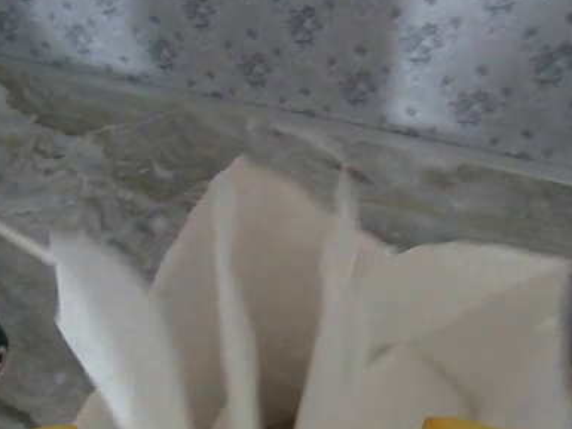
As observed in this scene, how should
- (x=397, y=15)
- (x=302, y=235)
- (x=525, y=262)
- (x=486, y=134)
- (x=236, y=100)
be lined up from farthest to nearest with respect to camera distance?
(x=236, y=100) > (x=486, y=134) > (x=397, y=15) > (x=302, y=235) > (x=525, y=262)

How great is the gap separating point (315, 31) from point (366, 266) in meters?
0.447

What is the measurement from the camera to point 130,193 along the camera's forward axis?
1.931 ft

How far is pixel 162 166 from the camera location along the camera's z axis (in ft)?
2.004

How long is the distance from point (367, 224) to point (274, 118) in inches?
7.02

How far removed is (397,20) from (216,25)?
0.193 meters

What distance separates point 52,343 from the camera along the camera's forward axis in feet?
1.592

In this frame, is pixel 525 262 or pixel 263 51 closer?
pixel 525 262

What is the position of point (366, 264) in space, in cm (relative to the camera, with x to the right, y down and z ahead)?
(2.5, 1.6, 18.7)

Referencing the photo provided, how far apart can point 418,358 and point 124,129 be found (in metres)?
0.515

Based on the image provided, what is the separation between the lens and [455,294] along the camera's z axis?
184 mm

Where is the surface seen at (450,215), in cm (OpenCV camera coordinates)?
(15.4, 0.2, 55.6)

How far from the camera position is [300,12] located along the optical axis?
0.575 metres

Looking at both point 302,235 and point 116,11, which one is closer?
point 302,235

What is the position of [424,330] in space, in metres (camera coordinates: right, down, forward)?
(0.047, 0.040, 0.201)

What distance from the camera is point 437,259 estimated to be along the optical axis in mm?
178

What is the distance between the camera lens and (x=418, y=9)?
1.752 feet

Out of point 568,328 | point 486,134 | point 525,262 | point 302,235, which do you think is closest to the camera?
point 525,262

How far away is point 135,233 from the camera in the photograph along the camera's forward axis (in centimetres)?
55.6

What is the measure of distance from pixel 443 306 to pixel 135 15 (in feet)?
1.853

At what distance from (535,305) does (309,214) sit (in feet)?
0.237

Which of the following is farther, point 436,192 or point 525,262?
point 436,192

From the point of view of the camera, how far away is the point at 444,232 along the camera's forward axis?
1.788ft
